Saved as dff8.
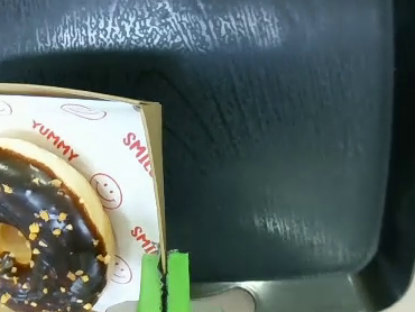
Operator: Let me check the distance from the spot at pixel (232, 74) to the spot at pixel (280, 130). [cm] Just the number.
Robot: 4
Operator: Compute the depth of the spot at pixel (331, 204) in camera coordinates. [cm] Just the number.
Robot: 24
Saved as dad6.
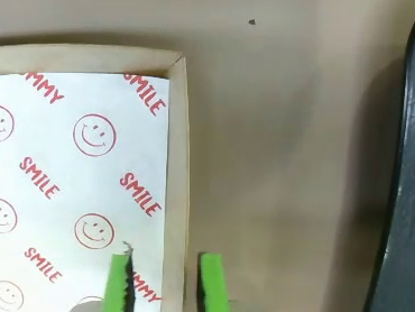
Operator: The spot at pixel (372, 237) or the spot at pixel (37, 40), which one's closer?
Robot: spot at pixel (37, 40)
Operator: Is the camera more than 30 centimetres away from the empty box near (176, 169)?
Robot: no
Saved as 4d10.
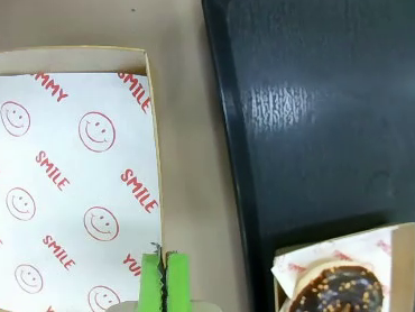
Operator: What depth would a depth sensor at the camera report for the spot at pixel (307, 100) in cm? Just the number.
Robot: 32
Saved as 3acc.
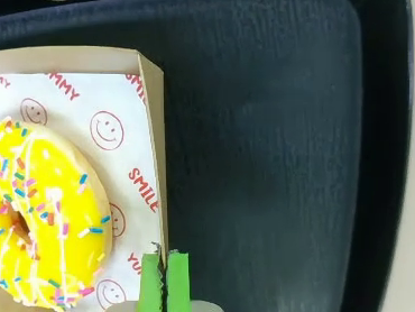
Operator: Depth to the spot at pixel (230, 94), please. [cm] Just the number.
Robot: 21
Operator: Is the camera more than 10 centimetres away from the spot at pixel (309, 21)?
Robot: yes
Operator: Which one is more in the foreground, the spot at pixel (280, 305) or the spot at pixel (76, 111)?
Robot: spot at pixel (76, 111)
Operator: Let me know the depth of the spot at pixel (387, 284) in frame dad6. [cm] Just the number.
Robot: 18
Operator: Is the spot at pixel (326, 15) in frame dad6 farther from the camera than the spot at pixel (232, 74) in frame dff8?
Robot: no
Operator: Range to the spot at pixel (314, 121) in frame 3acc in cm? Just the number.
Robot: 22
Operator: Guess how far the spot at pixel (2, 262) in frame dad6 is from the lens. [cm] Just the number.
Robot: 17
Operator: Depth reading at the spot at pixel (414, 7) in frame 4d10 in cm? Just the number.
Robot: 32
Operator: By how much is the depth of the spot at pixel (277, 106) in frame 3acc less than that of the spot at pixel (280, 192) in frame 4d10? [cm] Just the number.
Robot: 12
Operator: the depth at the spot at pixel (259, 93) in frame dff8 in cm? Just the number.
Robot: 22
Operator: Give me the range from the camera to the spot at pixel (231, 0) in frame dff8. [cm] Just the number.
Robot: 20
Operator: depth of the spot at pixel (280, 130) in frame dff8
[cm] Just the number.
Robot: 22
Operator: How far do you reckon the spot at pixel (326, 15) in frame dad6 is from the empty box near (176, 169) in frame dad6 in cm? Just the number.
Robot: 9
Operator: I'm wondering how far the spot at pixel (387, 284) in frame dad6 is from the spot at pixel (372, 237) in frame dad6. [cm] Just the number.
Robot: 3
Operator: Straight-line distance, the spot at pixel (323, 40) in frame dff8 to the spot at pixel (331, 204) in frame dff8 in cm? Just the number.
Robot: 10
